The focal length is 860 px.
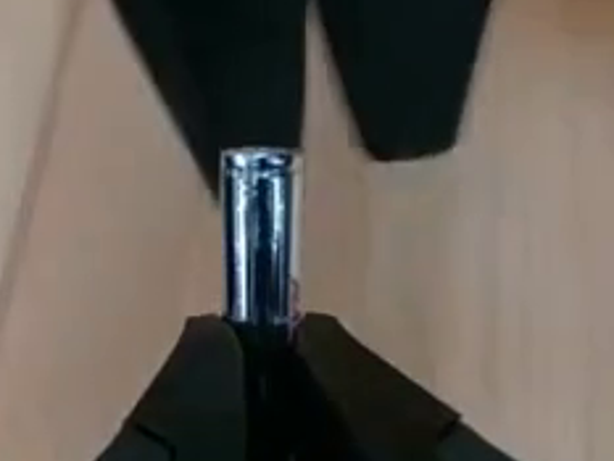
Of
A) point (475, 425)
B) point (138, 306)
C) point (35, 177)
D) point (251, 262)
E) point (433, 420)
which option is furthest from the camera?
point (35, 177)

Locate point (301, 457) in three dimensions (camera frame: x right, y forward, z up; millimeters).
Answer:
(-1, 85, -22)

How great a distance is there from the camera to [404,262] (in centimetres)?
20.8

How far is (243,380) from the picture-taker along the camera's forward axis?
3.51 inches

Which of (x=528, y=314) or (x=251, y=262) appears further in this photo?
(x=528, y=314)

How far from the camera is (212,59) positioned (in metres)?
0.111

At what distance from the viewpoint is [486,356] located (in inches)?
7.68

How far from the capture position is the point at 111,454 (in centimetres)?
6.9

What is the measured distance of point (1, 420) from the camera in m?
0.204

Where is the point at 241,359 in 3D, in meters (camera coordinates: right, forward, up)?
(-0.007, 0.093, -0.014)

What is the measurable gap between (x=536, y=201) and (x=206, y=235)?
0.079 m

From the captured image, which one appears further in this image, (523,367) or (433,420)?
(523,367)

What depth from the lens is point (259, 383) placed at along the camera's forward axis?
0.093 metres

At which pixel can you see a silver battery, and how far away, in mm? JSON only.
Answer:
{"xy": [256, 233], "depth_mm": 101}

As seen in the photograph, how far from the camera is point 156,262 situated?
217 mm

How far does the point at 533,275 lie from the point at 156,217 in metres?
0.093

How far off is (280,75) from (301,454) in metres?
0.049

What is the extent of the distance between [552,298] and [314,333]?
0.109 metres
